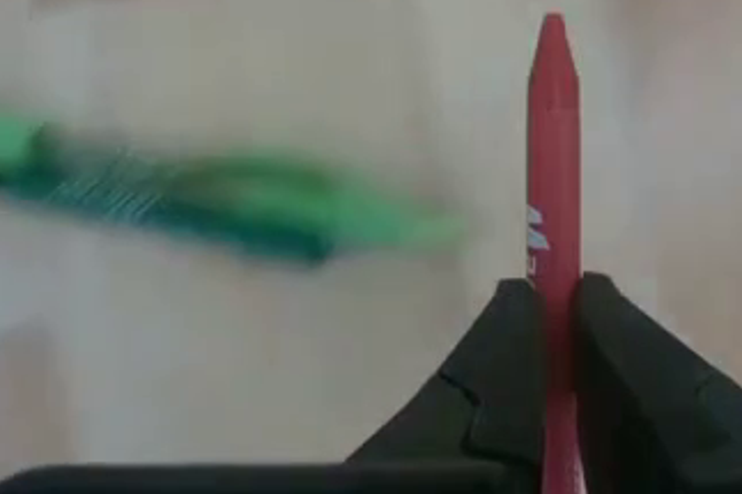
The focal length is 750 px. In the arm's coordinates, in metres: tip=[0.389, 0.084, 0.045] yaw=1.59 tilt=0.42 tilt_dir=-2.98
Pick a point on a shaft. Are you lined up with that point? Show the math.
Shaft: pixel (547, 260)
Going straight down, the gripper lands at: (540, 281)
Error right in the picture ≈ -0.001 m
Error up in the picture ≈ 0.008 m
Picture right, in the arm's axes = (cos(yaw), sin(yaw)) = (cos(1.59), sin(1.59)) = (-0.019, 1.000)
Picture up, in the arm's axes = (-sin(yaw), cos(yaw)) = (-1.000, -0.019)
Move = error right * picture right + error up * picture up = -0.001 * (-0.019, 1.000) + 0.008 * (-1.000, -0.019) = (-0.008, -0.001) m
Goal = tip + move = (0.389, 0.084) + (-0.008, -0.001) = (0.381, 0.083) m
Distance to move = sqrt((-0.008)^2 + (-0.001)^2) = 0.008 m
Lined up (within 0.02 m)? 0.008 < 0.02, so yes
